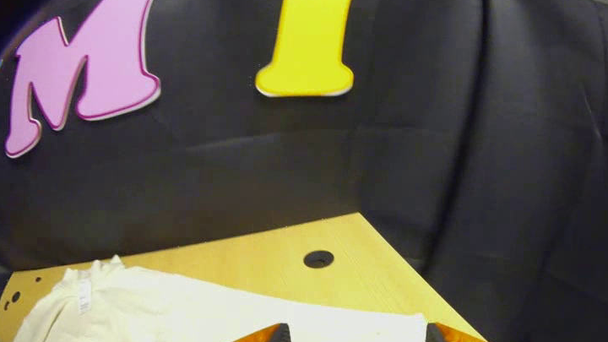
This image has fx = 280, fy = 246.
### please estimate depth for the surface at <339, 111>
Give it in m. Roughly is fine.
About 0.54 metres.

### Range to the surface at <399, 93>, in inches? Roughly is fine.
About 22 inches.

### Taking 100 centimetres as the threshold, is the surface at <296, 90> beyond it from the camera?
No.

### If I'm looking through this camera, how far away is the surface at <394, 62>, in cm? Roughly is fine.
About 52 centimetres.

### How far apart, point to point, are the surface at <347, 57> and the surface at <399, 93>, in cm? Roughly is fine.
About 15 centimetres.

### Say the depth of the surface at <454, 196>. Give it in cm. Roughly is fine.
About 59 centimetres.

